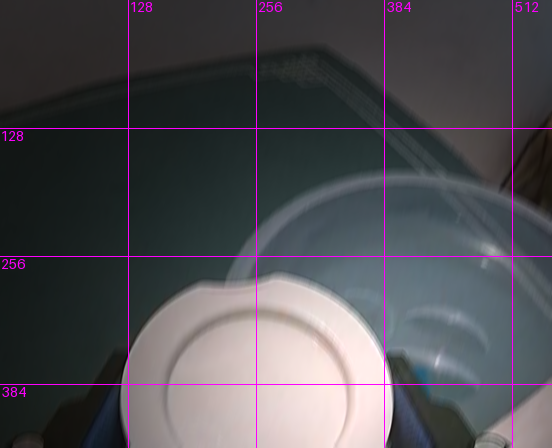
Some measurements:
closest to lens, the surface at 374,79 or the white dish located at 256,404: white dish located at 256,404
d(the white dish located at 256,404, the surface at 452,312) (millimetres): 172
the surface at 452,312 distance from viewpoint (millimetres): 234
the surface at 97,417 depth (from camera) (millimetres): 82
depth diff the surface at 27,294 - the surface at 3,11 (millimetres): -141
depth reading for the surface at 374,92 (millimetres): 436
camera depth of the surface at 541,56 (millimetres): 635
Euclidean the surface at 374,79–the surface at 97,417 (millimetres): 583
